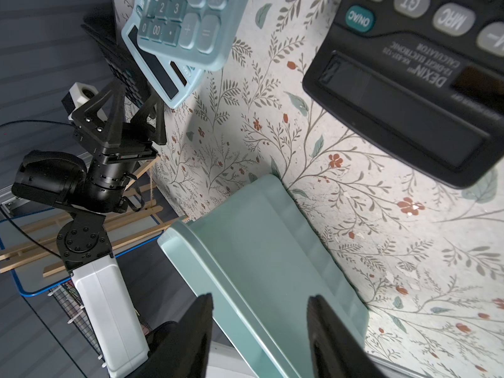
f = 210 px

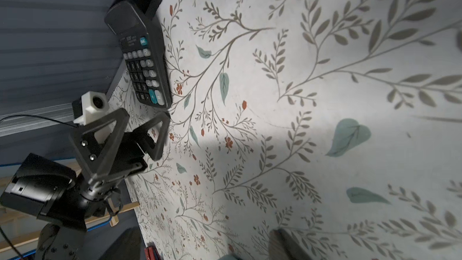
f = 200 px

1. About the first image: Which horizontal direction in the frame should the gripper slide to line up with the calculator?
right
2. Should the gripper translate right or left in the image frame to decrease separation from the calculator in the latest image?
left
